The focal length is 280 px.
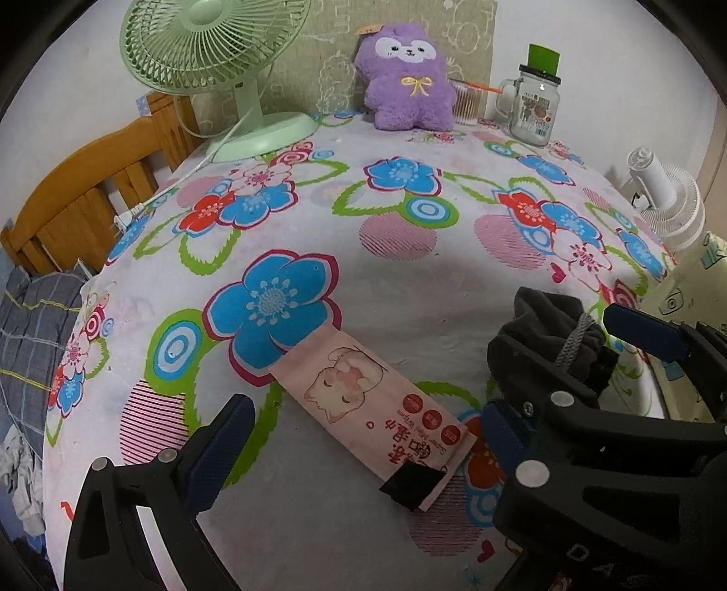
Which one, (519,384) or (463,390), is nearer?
(519,384)

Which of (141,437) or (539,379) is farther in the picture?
(141,437)

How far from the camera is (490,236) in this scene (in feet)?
0.61

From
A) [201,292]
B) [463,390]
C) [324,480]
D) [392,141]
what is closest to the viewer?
[324,480]

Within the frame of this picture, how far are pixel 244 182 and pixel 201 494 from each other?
0.28 m

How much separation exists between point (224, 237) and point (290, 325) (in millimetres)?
109

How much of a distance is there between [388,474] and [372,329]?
0.07 m

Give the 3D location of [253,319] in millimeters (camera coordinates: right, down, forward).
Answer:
(-63, 1, 148)

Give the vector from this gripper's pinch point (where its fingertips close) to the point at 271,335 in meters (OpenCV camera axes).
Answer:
(-0.050, -0.025, 0.011)

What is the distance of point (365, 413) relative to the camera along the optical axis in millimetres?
109

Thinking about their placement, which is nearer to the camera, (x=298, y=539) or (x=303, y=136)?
(x=298, y=539)

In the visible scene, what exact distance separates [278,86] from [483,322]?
1.641 feet

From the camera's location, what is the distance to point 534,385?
7.3cm

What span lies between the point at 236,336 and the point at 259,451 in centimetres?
6.4

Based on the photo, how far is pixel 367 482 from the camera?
0.10 meters

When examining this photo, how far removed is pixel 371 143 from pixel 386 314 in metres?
0.26

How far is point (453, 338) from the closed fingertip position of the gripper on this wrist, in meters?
0.05

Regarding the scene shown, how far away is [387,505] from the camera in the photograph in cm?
9.5

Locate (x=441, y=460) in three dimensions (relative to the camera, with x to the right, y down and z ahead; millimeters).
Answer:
(30, 58, 101)

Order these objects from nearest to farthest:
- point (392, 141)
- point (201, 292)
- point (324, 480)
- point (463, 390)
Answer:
point (324, 480) → point (463, 390) → point (201, 292) → point (392, 141)

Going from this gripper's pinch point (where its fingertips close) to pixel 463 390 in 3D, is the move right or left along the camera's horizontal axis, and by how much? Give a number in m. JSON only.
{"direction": "right", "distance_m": 0.046}

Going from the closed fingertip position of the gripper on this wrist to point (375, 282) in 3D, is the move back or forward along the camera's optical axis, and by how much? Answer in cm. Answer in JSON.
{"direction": "forward", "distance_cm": 3.1}

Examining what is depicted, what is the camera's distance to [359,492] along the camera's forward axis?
98 mm

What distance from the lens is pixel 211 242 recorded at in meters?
0.19

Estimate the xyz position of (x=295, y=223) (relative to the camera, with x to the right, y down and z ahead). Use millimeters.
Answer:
(-53, -70, 197)

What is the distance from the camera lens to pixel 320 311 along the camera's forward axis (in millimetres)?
150

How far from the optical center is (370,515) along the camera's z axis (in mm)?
93
